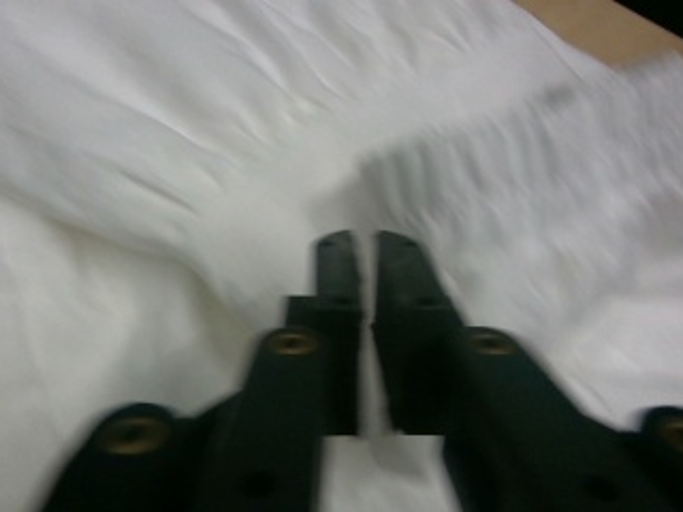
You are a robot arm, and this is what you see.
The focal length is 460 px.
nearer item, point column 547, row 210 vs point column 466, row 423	point column 466, row 423
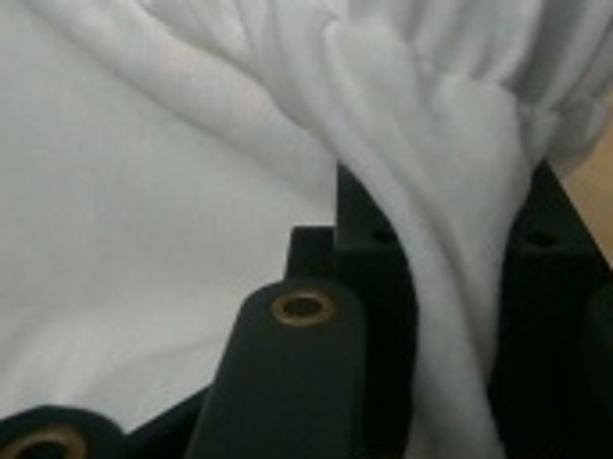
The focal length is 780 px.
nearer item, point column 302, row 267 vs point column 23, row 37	point column 302, row 267
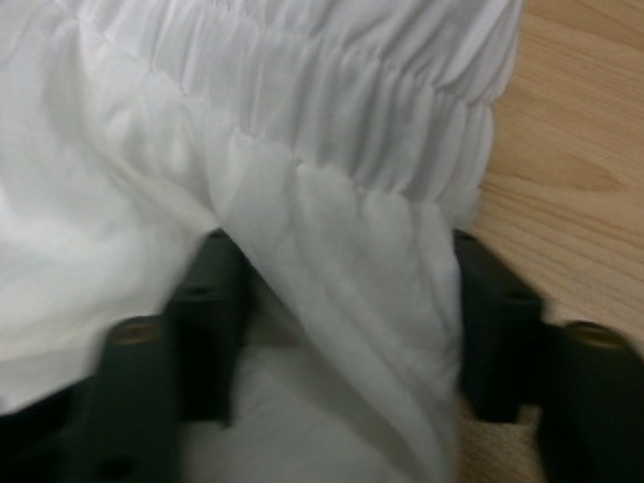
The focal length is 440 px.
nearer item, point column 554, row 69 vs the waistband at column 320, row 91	the waistband at column 320, row 91
